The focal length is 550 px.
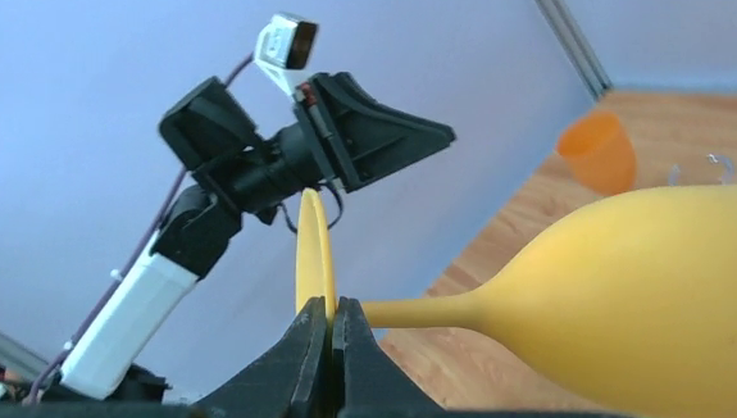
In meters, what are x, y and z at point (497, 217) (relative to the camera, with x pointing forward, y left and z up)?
(0.981, -0.229, -0.016)

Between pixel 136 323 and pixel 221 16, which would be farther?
pixel 221 16

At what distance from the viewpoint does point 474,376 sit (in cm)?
76.0

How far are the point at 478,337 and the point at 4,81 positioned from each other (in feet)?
2.452

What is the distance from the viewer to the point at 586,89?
1.079 metres

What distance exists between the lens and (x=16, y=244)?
0.776 metres

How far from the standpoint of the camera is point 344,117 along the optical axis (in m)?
0.456

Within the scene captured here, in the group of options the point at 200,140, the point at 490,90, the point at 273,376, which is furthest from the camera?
the point at 490,90

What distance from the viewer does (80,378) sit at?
1.753ft

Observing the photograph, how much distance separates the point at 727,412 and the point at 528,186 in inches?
33.26

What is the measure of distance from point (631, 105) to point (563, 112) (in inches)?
5.66

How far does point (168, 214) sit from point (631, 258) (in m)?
0.445

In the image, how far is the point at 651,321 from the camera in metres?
0.153

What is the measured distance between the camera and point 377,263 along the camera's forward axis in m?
0.996

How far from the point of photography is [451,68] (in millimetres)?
965

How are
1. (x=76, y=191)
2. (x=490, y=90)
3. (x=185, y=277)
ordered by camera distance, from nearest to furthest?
(x=185, y=277)
(x=76, y=191)
(x=490, y=90)

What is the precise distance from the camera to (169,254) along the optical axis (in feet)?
1.657

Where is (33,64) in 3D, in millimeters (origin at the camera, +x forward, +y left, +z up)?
(738, 451, 194)

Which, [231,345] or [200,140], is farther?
[231,345]

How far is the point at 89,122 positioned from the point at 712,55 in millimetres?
921

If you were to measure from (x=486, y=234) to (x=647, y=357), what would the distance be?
0.819 m

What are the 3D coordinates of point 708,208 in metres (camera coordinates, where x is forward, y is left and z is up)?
(0.169, -0.104, 0.000)

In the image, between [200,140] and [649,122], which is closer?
[200,140]
